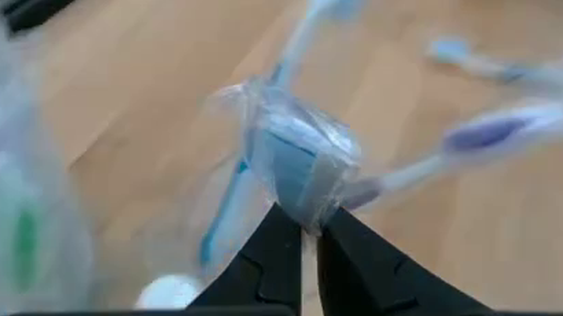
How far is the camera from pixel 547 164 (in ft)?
1.121

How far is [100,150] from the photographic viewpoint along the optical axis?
29.1 cm

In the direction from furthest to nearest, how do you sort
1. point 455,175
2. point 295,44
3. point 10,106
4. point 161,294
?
point 295,44
point 455,175
point 161,294
point 10,106

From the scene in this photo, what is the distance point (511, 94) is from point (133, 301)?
0.336 meters

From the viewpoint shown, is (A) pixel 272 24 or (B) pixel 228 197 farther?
(A) pixel 272 24

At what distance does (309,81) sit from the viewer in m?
0.355

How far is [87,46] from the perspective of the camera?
343mm

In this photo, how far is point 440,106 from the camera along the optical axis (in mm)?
361

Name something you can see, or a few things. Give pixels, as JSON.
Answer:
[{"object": "plastic-wrapped toothbrush", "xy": [295, 155]}]

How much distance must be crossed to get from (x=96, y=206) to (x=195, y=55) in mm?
148

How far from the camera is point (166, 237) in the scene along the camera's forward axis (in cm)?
26.4

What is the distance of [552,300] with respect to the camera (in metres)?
0.278

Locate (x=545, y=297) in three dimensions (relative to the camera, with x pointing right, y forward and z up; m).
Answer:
(0.160, 0.278, -0.084)

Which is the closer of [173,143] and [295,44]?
[173,143]

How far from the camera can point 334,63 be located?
0.372 meters

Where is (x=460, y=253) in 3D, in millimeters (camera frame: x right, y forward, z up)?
(113, 288, -60)

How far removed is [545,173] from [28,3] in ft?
1.376

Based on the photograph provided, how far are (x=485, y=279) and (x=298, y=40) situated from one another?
0.232 m
